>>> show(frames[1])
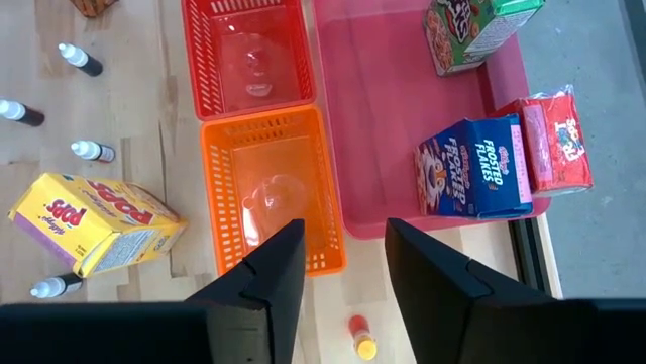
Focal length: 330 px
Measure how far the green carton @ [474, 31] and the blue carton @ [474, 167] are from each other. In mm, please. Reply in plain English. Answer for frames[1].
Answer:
The Euclidean distance from the green carton @ [474, 31] to the blue carton @ [474, 167] measures 129 millimeters.
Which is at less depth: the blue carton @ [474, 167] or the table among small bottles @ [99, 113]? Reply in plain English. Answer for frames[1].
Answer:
Of the blue carton @ [474, 167] and the table among small bottles @ [99, 113], the lower depth value goes to the blue carton.
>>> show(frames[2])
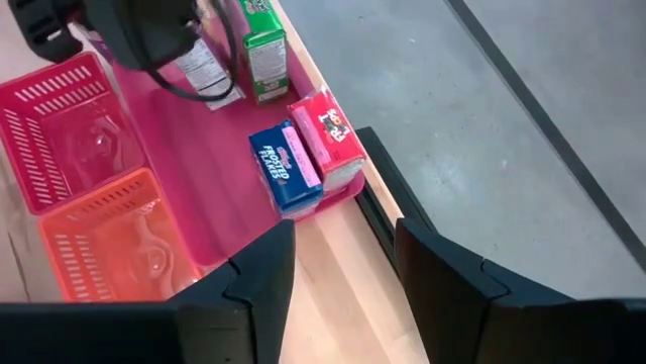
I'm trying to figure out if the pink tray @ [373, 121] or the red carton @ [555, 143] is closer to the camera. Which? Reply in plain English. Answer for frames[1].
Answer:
Of the pink tray @ [373, 121] and the red carton @ [555, 143], the shallower in depth is the red carton.
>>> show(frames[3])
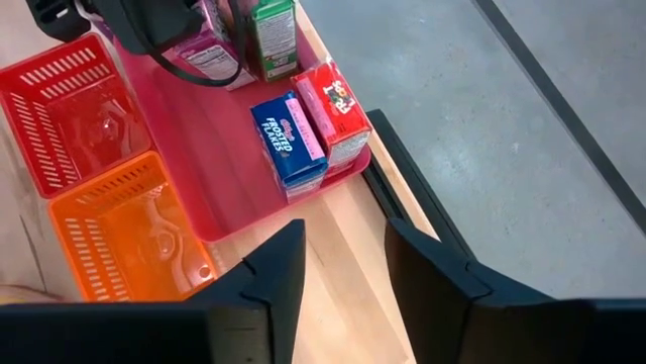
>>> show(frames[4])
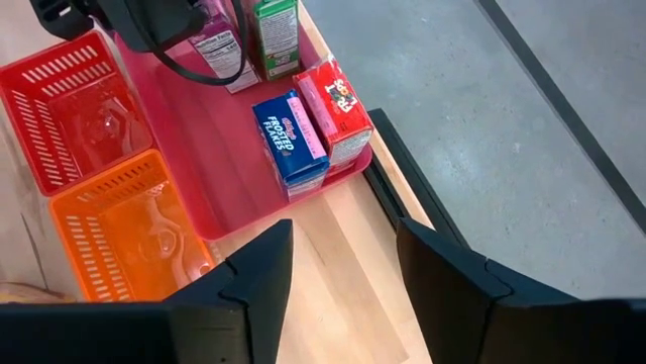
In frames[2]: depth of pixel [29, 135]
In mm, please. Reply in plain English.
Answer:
Seen from the camera, pixel [29, 135] lies at a depth of 357 millimeters.
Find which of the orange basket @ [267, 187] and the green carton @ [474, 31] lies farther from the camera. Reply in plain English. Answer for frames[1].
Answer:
For the orange basket @ [267, 187] versus the green carton @ [474, 31], the deeper object is the orange basket.
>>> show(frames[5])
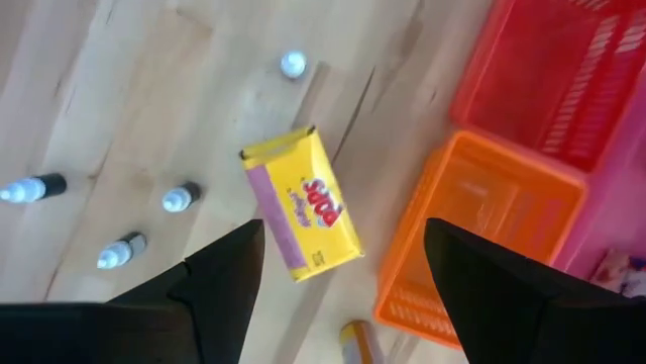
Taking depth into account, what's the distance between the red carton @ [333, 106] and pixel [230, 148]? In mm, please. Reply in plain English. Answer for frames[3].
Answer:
The segment joining the red carton @ [333, 106] and pixel [230, 148] has a length of 170 millimeters.
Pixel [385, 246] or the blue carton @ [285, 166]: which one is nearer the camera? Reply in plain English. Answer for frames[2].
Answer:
Between pixel [385, 246] and the blue carton @ [285, 166], the one closer to the camera is the blue carton @ [285, 166].
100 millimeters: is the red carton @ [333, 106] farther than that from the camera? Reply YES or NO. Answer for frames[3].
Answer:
YES
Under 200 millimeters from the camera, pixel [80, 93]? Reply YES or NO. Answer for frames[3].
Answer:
NO
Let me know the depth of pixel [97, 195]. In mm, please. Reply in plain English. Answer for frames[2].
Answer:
The distance from the camera to pixel [97, 195] comes out to 322 millimeters.
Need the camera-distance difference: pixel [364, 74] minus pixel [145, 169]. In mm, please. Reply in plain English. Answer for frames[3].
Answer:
The camera's distance to pixel [364, 74] is greater than its distance to pixel [145, 169] by 951 millimeters.
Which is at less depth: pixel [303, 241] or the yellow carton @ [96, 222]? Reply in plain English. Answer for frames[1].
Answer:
When pixel [303, 241] and the yellow carton @ [96, 222] are compared by distance to the camera, the closer is pixel [303, 241].
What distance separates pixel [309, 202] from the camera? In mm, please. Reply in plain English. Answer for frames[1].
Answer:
The photo places pixel [309, 202] at a depth of 348 millimeters.
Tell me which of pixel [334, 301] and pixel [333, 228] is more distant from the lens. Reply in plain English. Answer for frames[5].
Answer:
Of pixel [334, 301] and pixel [333, 228], the more remote from the camera is pixel [334, 301].
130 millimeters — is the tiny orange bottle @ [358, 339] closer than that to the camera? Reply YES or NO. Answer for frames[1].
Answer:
NO
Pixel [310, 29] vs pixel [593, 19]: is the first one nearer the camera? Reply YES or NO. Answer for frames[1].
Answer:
YES
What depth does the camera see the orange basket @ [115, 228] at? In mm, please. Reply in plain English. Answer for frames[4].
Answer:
From where the picture was taken, the orange basket @ [115, 228] is about 358 millimeters away.
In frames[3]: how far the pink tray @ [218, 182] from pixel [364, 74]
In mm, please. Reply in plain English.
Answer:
Going straight from the pink tray @ [218, 182] to pixel [364, 74] covers 1054 millimeters.
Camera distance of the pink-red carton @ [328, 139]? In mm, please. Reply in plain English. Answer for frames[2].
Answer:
The photo places the pink-red carton @ [328, 139] at a depth of 272 millimeters.
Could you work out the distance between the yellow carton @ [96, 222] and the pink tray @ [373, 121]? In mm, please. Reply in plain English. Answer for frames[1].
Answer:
As the crow flies, the yellow carton @ [96, 222] to the pink tray @ [373, 121] is 268 millimeters.
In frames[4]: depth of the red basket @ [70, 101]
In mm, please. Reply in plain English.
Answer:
The range from the camera to the red basket @ [70, 101] is 387 millimeters.
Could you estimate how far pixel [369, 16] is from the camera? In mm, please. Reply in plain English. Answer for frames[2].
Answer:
Pixel [369, 16] sits 1437 millimeters from the camera.
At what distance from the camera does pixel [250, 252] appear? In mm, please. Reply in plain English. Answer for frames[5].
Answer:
The distance from the camera to pixel [250, 252] is 88 millimeters.
